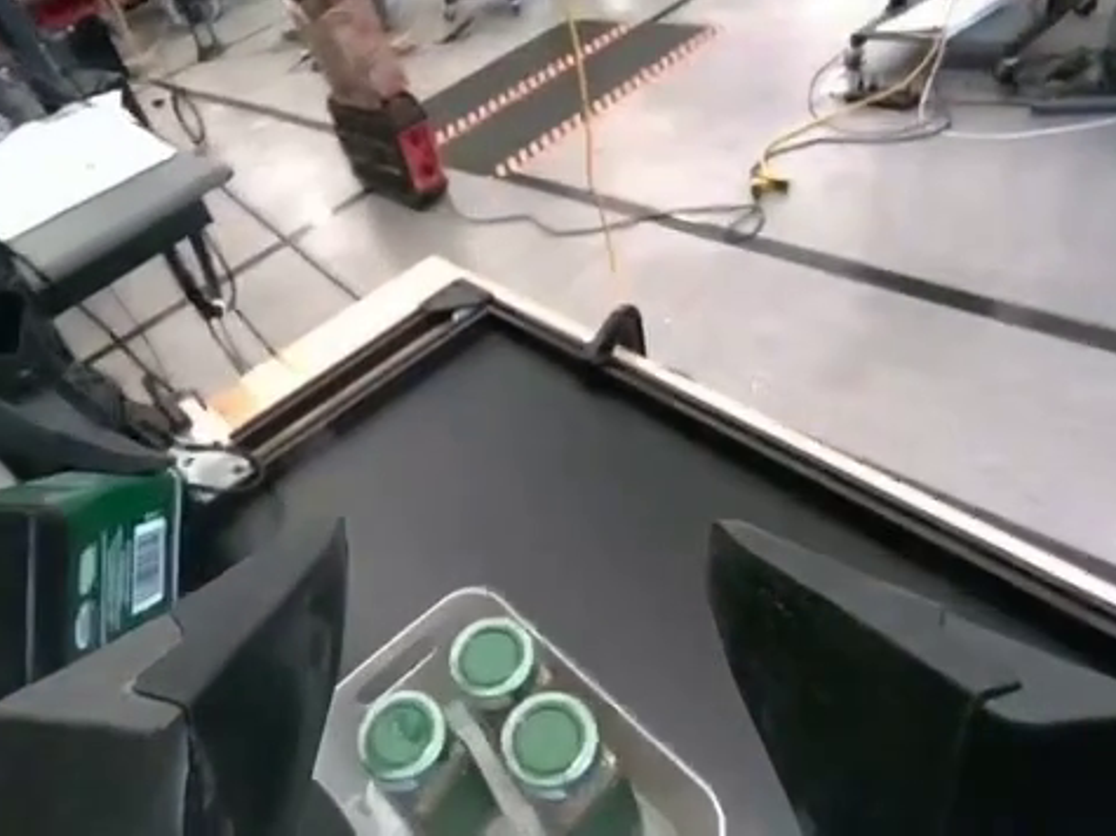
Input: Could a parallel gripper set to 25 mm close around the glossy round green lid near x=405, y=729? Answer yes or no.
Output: no
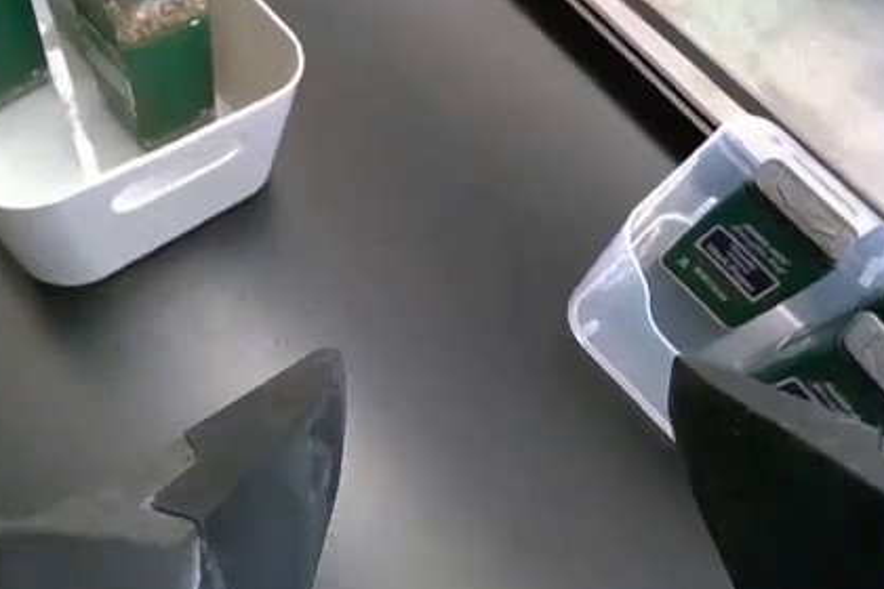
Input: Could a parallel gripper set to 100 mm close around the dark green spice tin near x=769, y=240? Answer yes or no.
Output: yes
